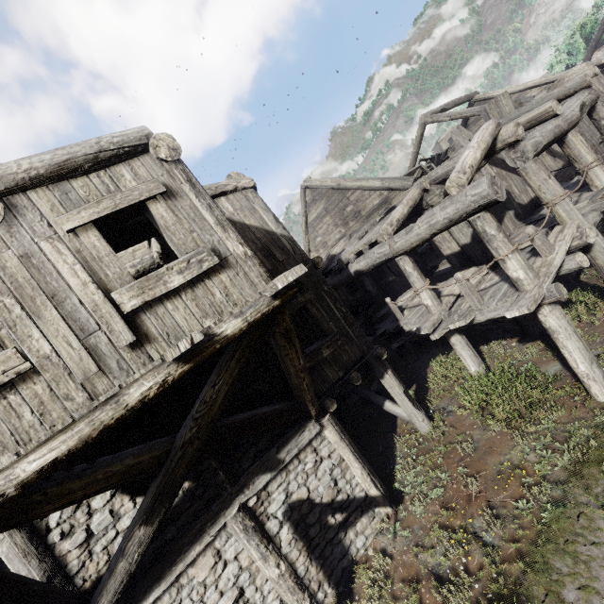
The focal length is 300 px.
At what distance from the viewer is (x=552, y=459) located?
18.1 feet

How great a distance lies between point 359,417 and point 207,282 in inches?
333

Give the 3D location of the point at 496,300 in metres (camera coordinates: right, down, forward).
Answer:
(4.28, -0.03, 6.63)

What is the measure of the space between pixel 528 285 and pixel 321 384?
471 cm

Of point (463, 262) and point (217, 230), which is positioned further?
point (463, 262)

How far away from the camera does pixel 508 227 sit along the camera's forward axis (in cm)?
945

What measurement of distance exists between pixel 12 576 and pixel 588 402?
947cm

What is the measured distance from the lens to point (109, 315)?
3.57m

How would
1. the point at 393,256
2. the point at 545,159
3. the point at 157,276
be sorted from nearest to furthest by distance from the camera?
the point at 157,276 < the point at 393,256 < the point at 545,159

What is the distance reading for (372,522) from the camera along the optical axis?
6.61 meters

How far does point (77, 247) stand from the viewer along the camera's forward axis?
371 centimetres

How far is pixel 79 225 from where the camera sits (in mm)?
3680

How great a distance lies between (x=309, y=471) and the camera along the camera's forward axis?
6.29 meters

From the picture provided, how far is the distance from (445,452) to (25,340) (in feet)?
26.8

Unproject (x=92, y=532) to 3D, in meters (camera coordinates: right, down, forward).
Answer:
(-3.32, 3.65, 4.78)

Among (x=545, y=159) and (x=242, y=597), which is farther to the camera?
(x=545, y=159)

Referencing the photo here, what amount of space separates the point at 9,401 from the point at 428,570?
680cm

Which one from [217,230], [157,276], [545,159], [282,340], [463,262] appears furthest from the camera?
[545,159]

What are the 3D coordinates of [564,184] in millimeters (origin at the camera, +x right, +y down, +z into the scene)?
(8961, -4006, 10297)

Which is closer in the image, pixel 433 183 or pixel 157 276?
pixel 157 276

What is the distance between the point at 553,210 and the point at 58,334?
9.54 m

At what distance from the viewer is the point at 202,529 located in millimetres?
5273

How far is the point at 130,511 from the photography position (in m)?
5.03
